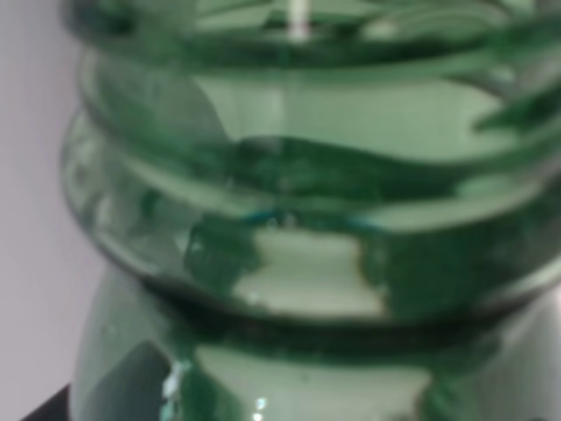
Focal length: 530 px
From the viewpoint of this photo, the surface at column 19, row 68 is 0.29m away.
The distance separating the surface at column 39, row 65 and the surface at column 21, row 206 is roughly 0.08m.
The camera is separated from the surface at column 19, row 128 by 0.30m.
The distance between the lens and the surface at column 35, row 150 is 0.30m.
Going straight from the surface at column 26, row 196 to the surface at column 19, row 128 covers 0.04m.
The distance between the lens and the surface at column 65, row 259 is 0.32m.
